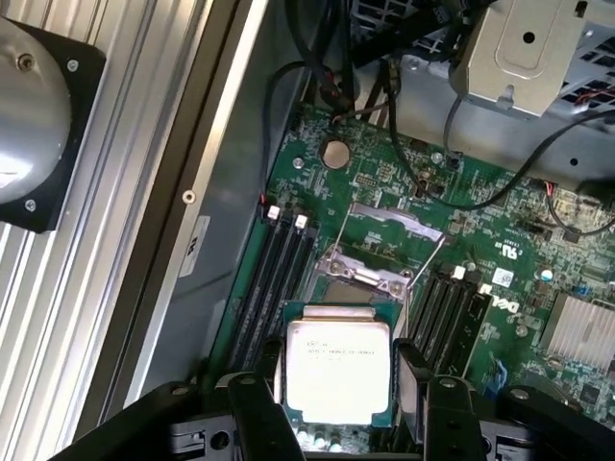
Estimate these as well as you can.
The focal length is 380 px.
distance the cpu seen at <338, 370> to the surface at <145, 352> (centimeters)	7.2
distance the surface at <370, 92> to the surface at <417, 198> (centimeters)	9.2
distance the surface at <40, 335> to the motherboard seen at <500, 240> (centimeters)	38.5
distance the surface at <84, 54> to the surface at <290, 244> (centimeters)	23.3
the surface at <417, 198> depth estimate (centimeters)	27.7
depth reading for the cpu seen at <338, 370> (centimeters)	14.5
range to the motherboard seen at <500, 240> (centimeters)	27.5
